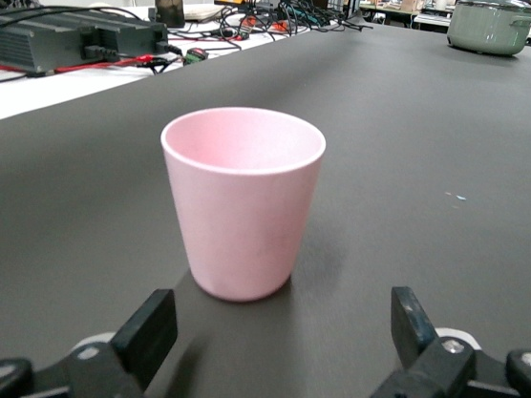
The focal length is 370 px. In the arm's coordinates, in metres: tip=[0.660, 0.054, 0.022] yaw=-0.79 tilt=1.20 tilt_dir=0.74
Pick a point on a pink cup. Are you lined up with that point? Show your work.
Pink cup: pixel (258, 223)
Going straight down, the gripper lands at: (283, 340)
Gap right in the image ≈ -0.015 m
Gap up in the image ≈ 0.013 m
Image right, in the arm's axes = (cos(yaw), sin(yaw)) = (cos(-0.79), sin(-0.79)) = (0.704, -0.710)
Image up, in the arm's axes = (-sin(yaw), cos(yaw)) = (0.710, 0.704)
Move = gap right × image right + gap up × image up = -0.015 × (0.704, -0.710) + 0.013 × (0.710, 0.704) = (-0.001, 0.020) m
New position = tip + move = (0.660, 0.054) + (-0.001, 0.020) = (0.659, 0.074) m
Length of the move = √((-0.001)² + 0.020²) = 0.02002 m
Lined up (within 0.02 m)? 0.02002 ≥ 0.02, so no
